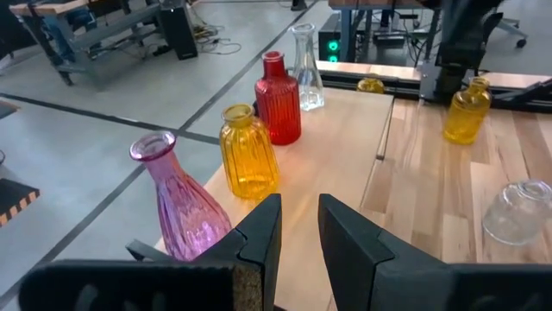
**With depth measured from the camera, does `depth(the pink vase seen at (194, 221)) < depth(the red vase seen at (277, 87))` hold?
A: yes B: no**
A

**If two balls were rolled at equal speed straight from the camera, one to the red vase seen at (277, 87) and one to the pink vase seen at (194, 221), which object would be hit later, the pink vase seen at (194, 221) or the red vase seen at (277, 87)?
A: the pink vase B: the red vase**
B

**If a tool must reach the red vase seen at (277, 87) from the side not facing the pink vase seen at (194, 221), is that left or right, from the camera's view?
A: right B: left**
A

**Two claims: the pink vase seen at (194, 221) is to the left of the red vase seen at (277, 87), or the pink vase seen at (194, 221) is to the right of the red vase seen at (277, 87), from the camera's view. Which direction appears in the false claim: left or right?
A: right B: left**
A

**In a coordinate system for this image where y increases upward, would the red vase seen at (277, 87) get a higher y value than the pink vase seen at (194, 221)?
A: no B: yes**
B

